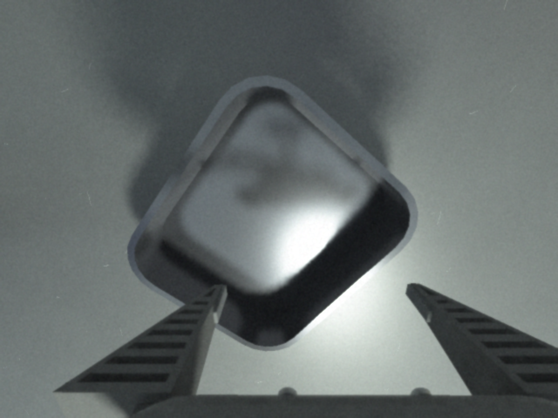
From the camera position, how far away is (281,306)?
0.728ft

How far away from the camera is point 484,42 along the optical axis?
149 mm

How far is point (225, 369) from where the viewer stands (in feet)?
0.84

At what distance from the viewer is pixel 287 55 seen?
0.506 ft

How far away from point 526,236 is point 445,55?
0.17 m

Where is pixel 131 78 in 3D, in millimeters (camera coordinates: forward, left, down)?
(161, 107, -94)

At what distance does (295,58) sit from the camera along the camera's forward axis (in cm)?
15.5

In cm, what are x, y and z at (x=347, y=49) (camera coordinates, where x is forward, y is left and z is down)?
(15.2, -4.7, -10.9)

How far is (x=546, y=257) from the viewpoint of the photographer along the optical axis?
201 mm

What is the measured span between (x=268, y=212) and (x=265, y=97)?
0.287 feet

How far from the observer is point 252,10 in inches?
5.76

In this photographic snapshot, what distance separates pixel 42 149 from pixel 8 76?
5.2 cm

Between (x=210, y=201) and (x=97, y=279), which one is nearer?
(x=210, y=201)

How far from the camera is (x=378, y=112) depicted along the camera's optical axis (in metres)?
0.17

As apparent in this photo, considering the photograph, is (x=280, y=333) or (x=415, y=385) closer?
(x=280, y=333)

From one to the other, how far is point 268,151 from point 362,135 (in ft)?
0.24

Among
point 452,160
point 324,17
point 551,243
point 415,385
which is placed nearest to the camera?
point 324,17

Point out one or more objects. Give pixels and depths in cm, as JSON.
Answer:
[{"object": "tray", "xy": [271, 216], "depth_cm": 19.0}]
